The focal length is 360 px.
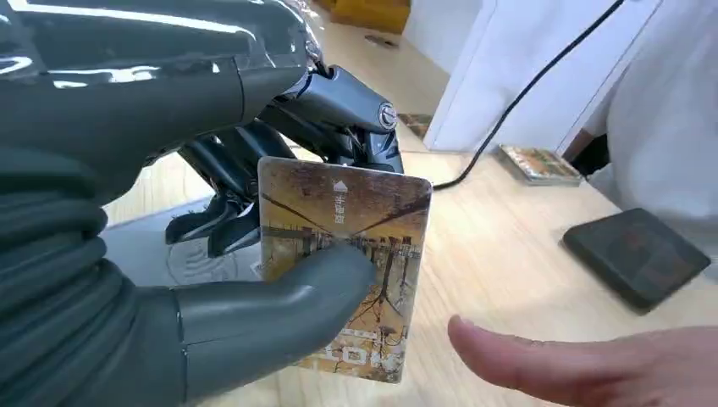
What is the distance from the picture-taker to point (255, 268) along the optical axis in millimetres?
192

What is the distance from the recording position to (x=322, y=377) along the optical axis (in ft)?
0.532

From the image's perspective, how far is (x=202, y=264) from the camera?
0.185m

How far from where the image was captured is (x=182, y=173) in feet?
0.773

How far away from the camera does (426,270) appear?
23.3 cm

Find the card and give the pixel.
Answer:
(398,285)

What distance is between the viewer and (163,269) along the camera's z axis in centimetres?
17.7

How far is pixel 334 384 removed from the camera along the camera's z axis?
16.2 centimetres
